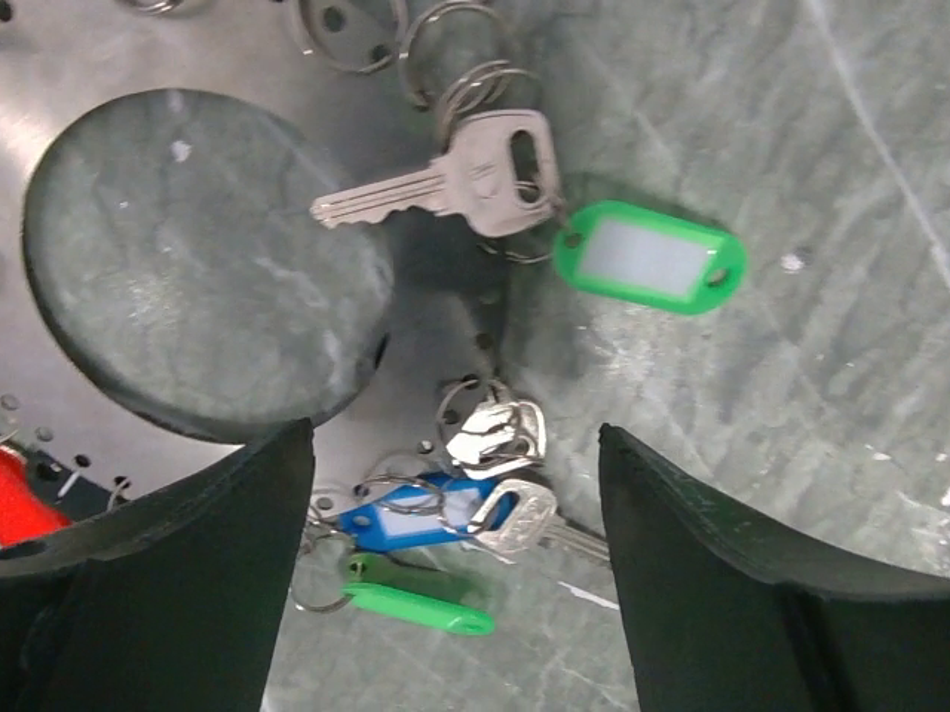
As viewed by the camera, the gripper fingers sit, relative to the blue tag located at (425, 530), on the right.
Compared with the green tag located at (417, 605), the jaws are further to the right in the image.
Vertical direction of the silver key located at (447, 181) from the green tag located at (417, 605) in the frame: up
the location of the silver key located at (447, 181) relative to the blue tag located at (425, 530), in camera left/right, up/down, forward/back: 9 millimetres to the right, 89 millimetres up and 49 millimetres back
